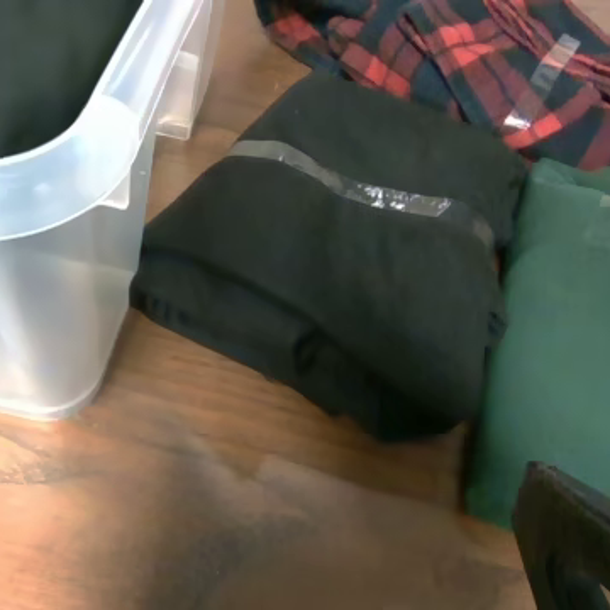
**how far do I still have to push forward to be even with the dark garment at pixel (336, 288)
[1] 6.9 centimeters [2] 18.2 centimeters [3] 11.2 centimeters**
[3] 11.2 centimeters

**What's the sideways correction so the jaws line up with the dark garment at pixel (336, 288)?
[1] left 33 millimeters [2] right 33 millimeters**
[2] right 33 millimeters

